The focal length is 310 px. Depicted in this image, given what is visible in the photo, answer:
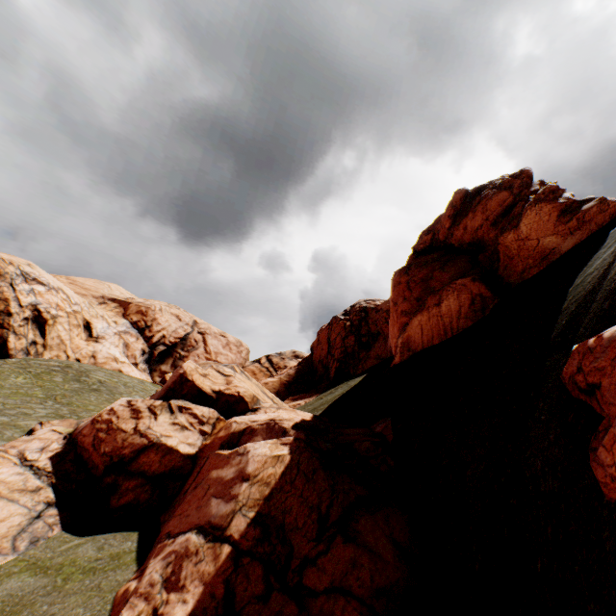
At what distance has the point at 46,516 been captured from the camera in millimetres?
10992

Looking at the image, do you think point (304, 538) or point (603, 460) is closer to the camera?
point (603, 460)

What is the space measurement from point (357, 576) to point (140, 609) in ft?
15.4

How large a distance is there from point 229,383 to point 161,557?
11.5m

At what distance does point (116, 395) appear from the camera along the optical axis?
96.4 feet

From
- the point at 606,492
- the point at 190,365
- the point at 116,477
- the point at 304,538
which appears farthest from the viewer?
the point at 190,365

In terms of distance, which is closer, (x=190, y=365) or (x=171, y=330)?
(x=190, y=365)

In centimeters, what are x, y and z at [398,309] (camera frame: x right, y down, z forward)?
(581, 9, 1967)

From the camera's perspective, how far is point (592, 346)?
515cm

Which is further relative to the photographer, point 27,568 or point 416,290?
point 416,290

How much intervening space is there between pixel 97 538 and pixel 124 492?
1.71m

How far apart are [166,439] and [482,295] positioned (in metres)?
16.1

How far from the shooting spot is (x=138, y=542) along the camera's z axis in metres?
10.3

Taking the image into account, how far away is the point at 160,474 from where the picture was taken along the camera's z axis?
40.9ft

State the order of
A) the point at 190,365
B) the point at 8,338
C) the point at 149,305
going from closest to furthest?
the point at 190,365
the point at 8,338
the point at 149,305

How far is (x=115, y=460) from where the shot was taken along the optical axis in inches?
496

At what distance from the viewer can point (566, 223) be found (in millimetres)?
11859

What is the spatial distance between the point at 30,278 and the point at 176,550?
1649 inches

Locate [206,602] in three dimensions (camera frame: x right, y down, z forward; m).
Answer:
(-2.13, 6.18, 6.47)

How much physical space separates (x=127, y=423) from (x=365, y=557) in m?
11.6

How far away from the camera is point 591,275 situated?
303 inches

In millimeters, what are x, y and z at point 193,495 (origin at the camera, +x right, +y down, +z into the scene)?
(-3787, 6216, 10227)

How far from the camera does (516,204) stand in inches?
595
